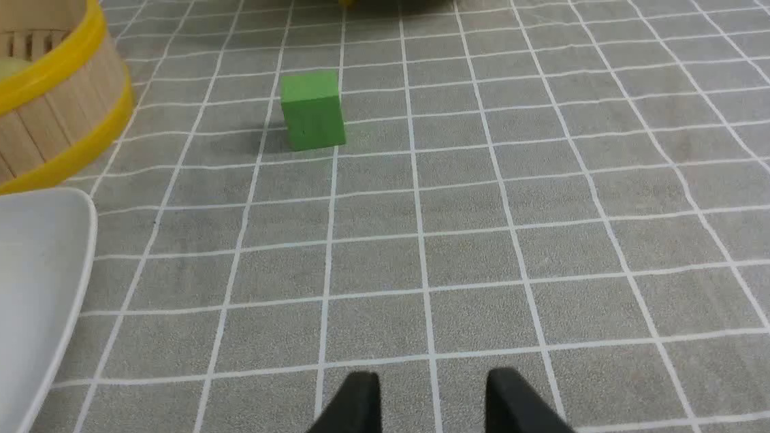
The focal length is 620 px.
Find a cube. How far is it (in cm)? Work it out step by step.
Pixel: (310, 108)
Opposite edges: (306, 71), (317, 148)
Apparent span = sqrt((317 - 306)^2 + (148 - 71)^2) = 78 px
Real span: about 4.9 cm
Distance = focal length * real span / apparent span = 620 * 4.9 / 78 = 38.9 cm
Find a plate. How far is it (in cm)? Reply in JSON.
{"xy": [11, 307], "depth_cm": 29.9}
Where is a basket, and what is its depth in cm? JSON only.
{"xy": [24, 129], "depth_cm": 35.9}
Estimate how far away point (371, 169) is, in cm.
37.6
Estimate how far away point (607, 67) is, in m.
0.450
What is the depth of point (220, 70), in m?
0.488
